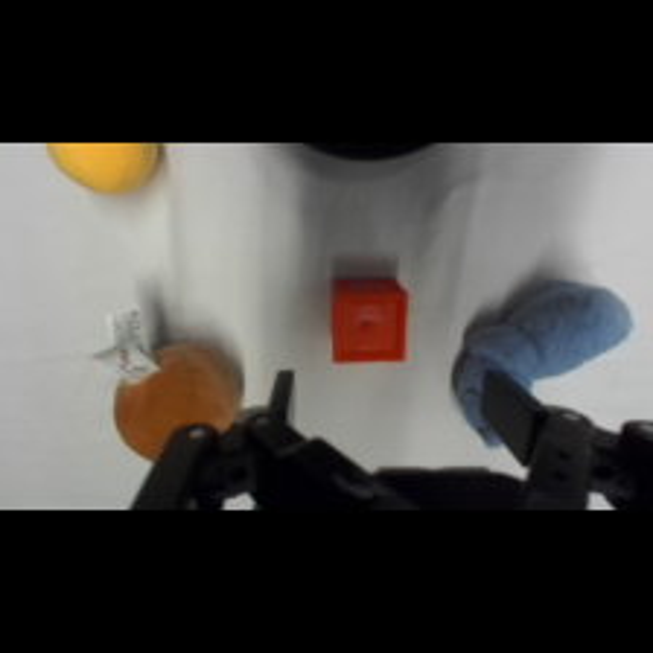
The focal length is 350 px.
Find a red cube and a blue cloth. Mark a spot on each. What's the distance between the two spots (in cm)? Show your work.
Red cube: at (368, 319), depth ≈ 27.2 cm
Blue cloth: at (543, 348), depth ≈ 26.8 cm
Offset across the image ≈ 13.4 cm
Depth offset = 27.2 - 26.8 = 0.4 cm
Straight-line distance = sqrt(offset across the image^2 + depth offset^2) = sqrt(13.4^2 + 0.4^2) = 13.4 cm
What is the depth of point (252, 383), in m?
0.347
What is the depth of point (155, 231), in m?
0.300
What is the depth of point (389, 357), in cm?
28.3
